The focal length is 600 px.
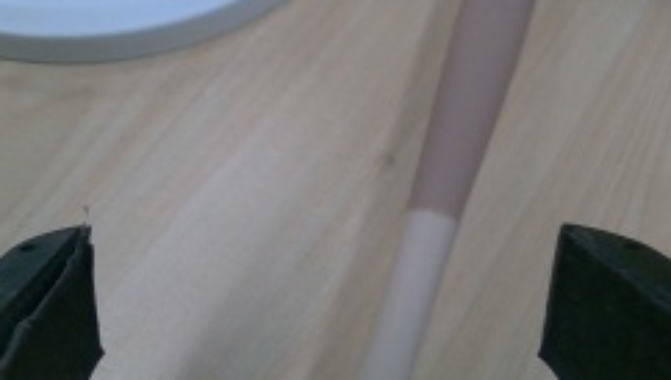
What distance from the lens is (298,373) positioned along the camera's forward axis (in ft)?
0.524

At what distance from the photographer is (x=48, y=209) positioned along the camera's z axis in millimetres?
166

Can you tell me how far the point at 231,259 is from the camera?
0.169 m

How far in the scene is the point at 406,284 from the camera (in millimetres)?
175

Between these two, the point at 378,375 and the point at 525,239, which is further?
the point at 525,239

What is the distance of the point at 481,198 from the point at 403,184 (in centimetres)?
2.4

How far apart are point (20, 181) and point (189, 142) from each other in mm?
51

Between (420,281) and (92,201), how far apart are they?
9.8cm

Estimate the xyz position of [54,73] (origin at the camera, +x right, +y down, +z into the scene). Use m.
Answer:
(-0.089, -0.037, 0.183)

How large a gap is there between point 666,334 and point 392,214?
11.2cm

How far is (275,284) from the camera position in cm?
16.9

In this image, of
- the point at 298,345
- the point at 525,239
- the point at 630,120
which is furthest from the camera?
the point at 630,120

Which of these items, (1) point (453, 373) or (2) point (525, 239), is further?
(2) point (525, 239)

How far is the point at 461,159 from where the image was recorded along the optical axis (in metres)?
0.195

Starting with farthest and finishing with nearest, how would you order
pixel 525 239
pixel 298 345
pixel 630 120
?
pixel 630 120
pixel 525 239
pixel 298 345

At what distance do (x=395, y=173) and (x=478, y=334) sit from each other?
0.053m

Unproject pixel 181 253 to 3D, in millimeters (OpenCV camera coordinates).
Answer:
(-44, 18, 168)

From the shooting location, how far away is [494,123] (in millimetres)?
203

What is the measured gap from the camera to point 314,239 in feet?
0.578

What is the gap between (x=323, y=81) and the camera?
0.651ft

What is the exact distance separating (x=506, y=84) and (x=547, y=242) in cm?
5.6

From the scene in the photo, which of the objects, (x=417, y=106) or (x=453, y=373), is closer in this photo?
(x=453, y=373)

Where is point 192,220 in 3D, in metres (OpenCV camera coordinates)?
(-0.042, 0.009, 0.172)
